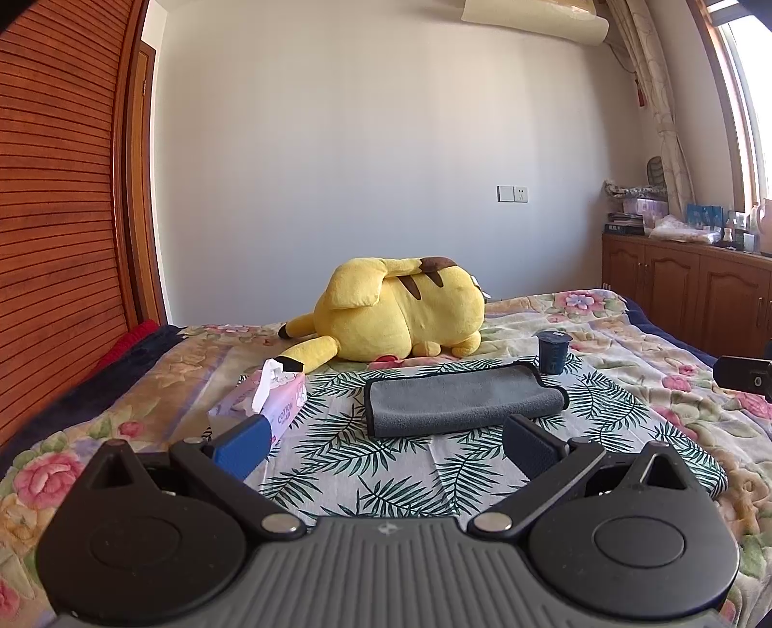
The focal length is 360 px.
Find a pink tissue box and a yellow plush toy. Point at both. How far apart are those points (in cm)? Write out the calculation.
Pink tissue box: pixel (268, 401), depth ≈ 42.9 cm
Yellow plush toy: pixel (401, 309), depth ≈ 73.5 cm
Offset across the image ≈ 22.2 cm
Depth offset = 73.5 − 42.9 = 30.6 cm
Straight-line distance = √(offset across the image² + depth offset²) = √(22.2² + 30.6²) = 37.8 cm
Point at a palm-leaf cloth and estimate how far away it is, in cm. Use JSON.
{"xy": [386, 464], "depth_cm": 38.5}
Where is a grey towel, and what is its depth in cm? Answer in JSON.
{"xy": [461, 399], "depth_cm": 50.8}
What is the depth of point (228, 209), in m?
1.54
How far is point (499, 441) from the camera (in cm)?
40.9
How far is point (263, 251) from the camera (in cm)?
161.7
